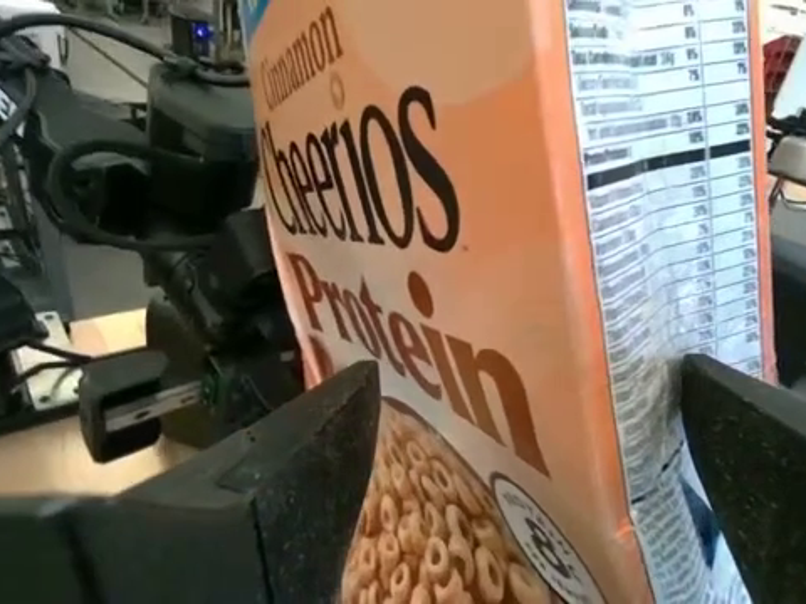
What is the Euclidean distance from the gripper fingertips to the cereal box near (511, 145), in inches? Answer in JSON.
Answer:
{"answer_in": 1.9}
